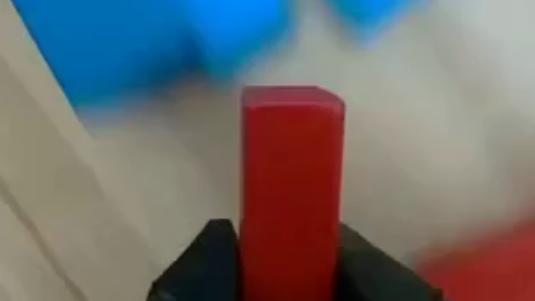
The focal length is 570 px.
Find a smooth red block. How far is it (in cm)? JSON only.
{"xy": [292, 230], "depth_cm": 7.9}
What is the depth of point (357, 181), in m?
0.143
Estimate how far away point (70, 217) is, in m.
0.160
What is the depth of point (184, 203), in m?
0.153
